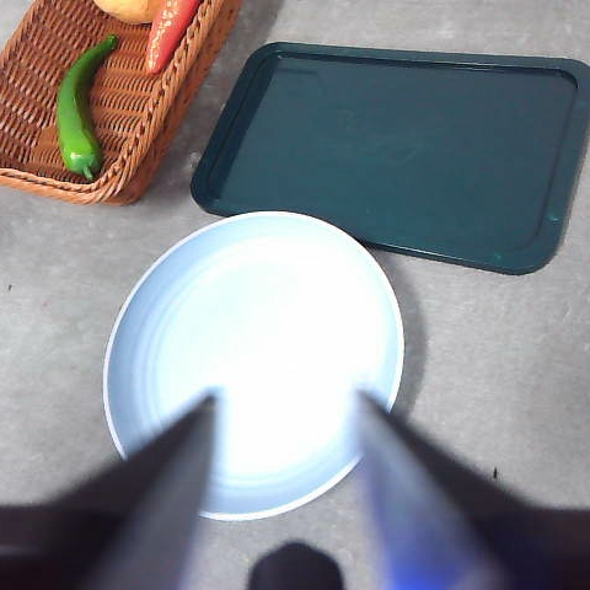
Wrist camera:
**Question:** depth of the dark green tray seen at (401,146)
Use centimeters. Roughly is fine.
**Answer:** 40 centimeters

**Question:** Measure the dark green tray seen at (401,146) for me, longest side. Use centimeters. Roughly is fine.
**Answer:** 27 centimeters

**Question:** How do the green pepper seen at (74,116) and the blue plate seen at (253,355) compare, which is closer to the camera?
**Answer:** The blue plate

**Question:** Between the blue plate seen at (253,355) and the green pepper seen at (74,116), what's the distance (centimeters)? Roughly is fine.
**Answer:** 25 centimeters

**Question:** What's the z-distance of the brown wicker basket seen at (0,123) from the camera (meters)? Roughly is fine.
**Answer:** 0.48 meters

